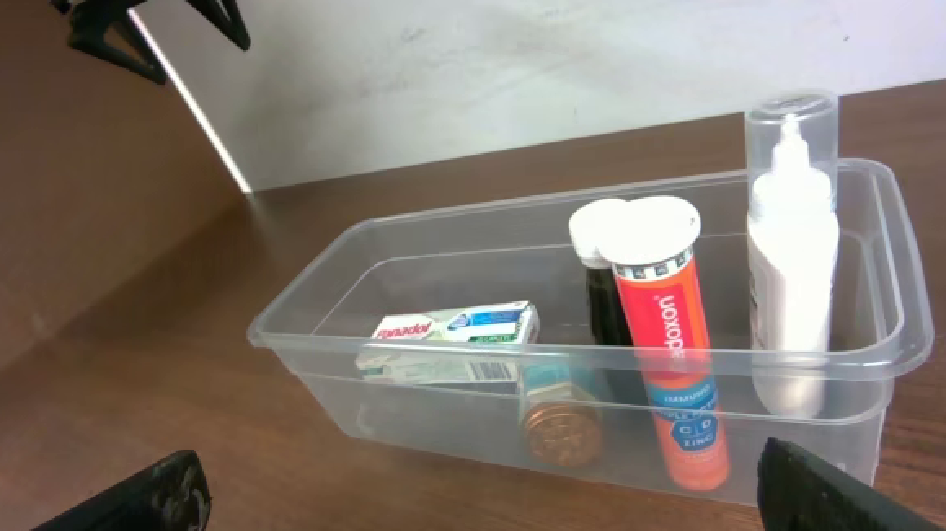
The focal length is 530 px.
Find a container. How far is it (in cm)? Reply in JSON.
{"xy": [473, 254], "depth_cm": 37.0}
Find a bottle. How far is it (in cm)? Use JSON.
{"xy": [793, 220], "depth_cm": 20.2}
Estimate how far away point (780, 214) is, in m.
0.20
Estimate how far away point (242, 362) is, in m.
0.50
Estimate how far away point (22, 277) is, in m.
0.76
